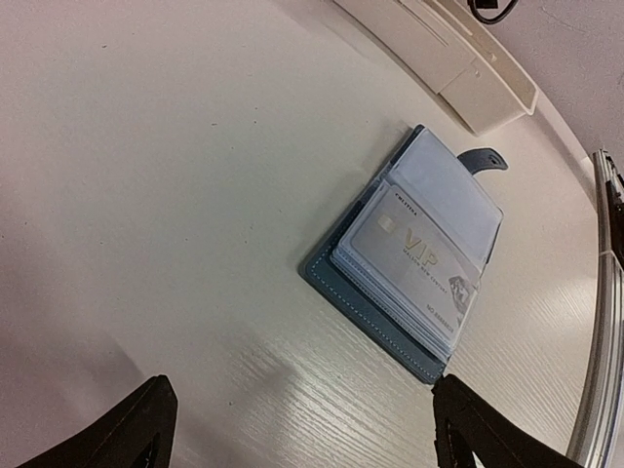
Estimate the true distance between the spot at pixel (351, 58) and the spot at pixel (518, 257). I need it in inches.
It comes to 8.8 in.

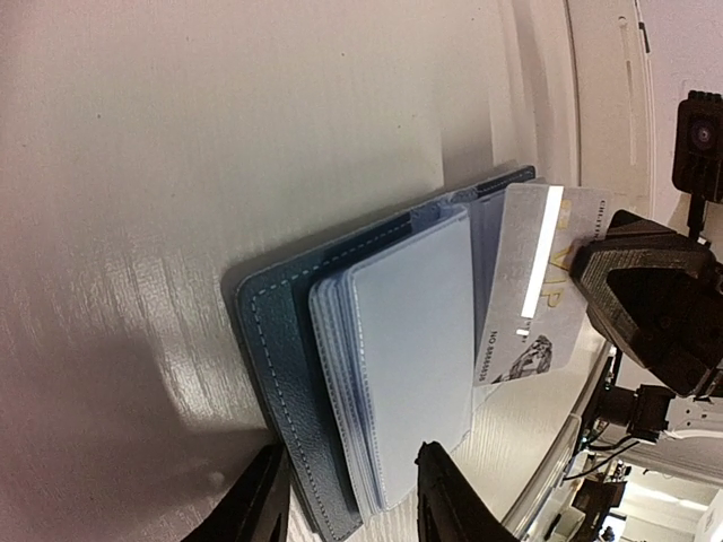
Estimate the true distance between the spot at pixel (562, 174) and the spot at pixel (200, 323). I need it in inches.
It comes to 9.8 in.

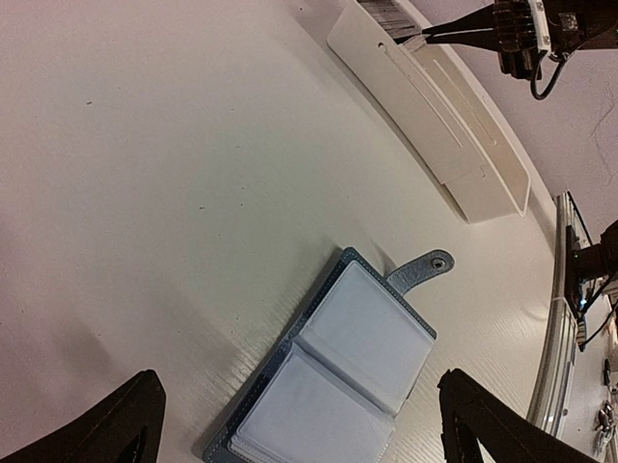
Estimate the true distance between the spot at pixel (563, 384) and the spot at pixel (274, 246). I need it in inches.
It comes to 18.9 in.

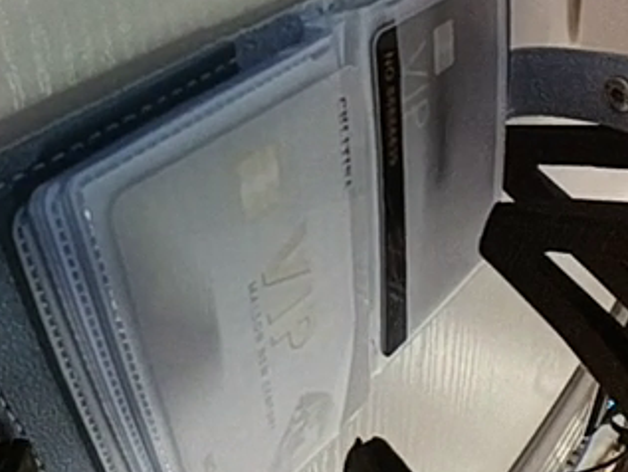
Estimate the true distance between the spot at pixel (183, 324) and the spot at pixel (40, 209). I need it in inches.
It comes to 1.3 in.

